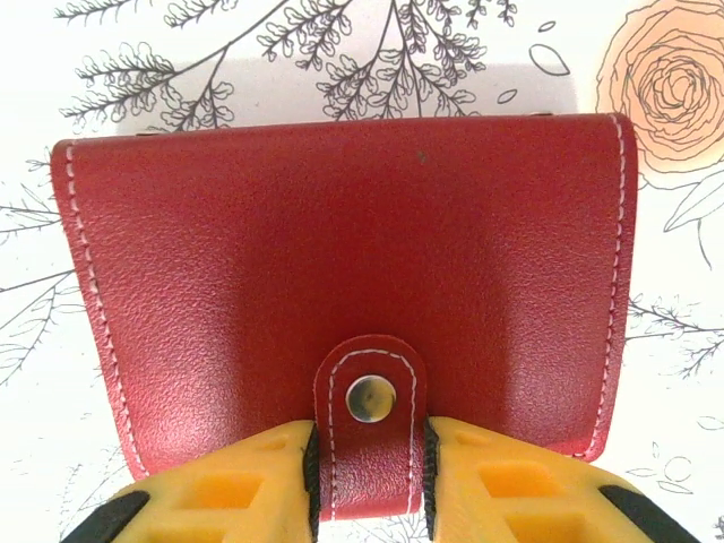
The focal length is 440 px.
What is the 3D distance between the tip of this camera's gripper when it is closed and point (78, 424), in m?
0.070

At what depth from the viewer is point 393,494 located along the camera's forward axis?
0.089m

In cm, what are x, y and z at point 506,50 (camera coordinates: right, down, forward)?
(3.0, -4.7, 9.4)

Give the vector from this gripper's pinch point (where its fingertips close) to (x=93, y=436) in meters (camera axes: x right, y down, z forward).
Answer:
(-0.066, 0.004, 0.010)

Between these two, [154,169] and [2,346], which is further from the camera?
[2,346]

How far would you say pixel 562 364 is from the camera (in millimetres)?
89

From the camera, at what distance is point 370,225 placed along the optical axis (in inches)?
3.14

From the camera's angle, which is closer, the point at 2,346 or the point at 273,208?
the point at 273,208

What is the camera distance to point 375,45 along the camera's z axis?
0.304 ft

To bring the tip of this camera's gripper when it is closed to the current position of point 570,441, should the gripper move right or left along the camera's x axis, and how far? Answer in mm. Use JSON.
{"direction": "right", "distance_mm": 42}

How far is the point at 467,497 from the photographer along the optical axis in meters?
0.061

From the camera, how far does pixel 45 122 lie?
0.302ft

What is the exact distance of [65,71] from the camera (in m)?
0.090

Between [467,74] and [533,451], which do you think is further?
[467,74]

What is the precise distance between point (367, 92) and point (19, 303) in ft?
0.296

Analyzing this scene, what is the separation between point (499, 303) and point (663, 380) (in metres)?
0.057

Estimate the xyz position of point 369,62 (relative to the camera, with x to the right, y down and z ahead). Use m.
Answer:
(0.001, -0.044, 0.093)

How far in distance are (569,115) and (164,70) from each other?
82 millimetres

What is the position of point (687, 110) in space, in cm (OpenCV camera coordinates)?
(7.2, -3.6, 9.8)

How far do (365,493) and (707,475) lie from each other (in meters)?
0.092

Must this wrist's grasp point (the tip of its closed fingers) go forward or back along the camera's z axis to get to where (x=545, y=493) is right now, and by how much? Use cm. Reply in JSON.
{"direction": "back", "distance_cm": 2.6}

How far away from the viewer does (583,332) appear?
0.287 ft

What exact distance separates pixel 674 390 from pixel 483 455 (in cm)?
6.8

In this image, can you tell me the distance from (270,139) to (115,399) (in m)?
0.058

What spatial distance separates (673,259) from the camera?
10.3 centimetres
